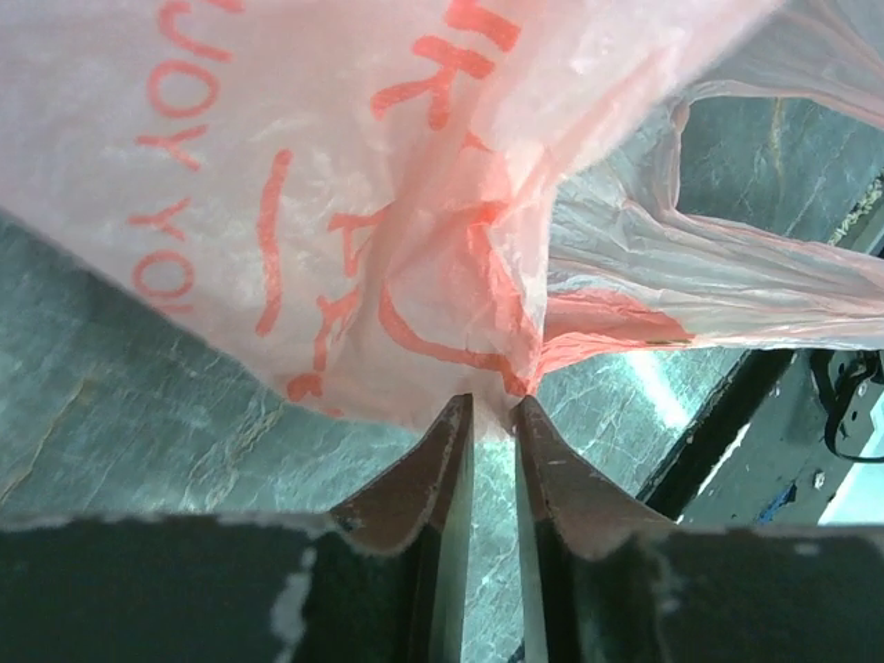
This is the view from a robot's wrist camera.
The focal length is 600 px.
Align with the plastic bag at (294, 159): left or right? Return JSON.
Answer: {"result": "left"}
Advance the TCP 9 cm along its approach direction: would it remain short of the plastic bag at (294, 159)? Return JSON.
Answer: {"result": false}
